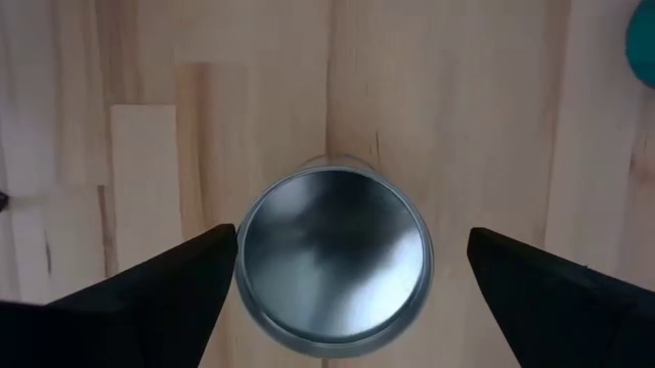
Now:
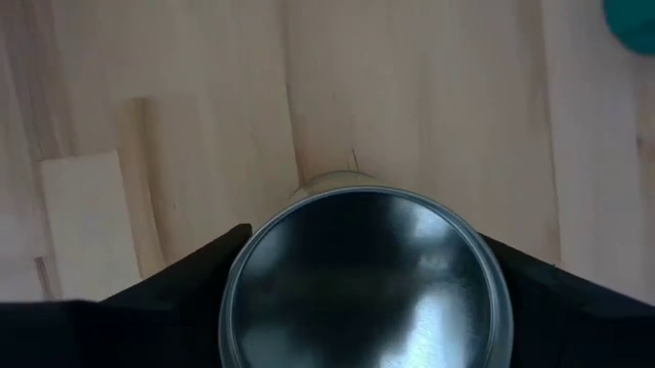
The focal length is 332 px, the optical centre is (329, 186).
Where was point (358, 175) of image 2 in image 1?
[377, 157]
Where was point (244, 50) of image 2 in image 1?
[295, 33]
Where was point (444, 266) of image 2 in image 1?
moved
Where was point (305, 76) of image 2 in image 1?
[345, 63]
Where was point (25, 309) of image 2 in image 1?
on the gripper
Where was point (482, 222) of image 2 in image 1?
[478, 214]
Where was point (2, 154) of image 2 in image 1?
[81, 95]
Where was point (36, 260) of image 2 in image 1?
[98, 187]
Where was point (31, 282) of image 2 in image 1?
[92, 208]
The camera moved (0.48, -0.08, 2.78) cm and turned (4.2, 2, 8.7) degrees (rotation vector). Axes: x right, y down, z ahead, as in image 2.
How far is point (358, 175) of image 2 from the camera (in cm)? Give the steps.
Same point in image 1: (377, 157)
Lens distortion: small
Without the rotation = (377, 157) rotated by (-4.2, -2, -8.7) degrees = (362, 175)
Shift in x = 362 - 358 = 4 px, too small to triangulate
Estimated depth ≈ 17.4 cm
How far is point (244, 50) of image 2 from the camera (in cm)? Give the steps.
Same point in image 1: (295, 33)
Lens distortion: small
Without the rotation = (295, 33) rotated by (-4.2, -2, -8.7) degrees = (264, 68)
Shift in x = 264 - 244 = 20 px
Pixels from centre = 264 - 329 = -65 px
Depth = (focal length · move right - pixels from centre · move ahead) / shift = (332 · 0.48 - (-65) · 2.78) / 20 = (159.36 - (-180.7)) / 20 = 340.06 / 20 = 17.0 cm
